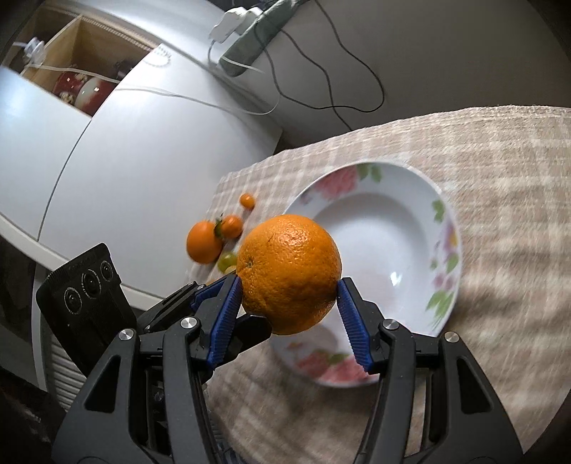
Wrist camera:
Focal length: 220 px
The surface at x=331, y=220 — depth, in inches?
8.1 inches
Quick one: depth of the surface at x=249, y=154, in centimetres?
63.0 centimetres
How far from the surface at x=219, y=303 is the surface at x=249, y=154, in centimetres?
59.9 centimetres
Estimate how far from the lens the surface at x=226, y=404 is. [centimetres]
20.6 centimetres
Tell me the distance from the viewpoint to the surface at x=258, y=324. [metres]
0.106 metres
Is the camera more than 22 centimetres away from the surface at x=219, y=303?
No
